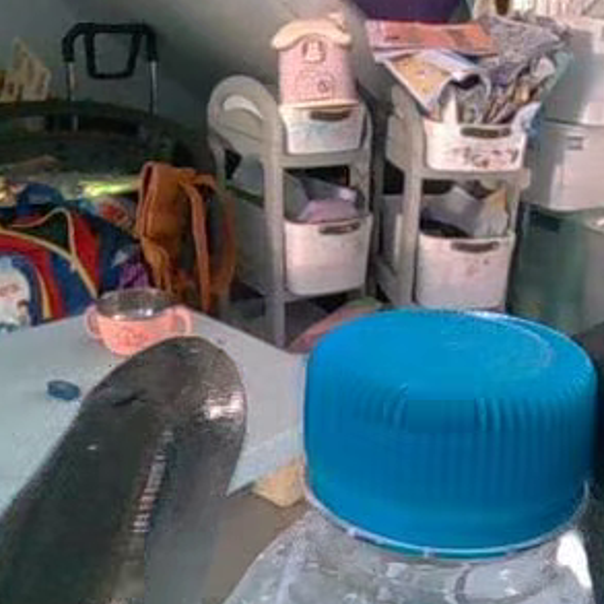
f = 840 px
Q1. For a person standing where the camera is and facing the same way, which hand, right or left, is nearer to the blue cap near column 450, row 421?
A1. right

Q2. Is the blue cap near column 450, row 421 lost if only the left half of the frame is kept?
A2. yes

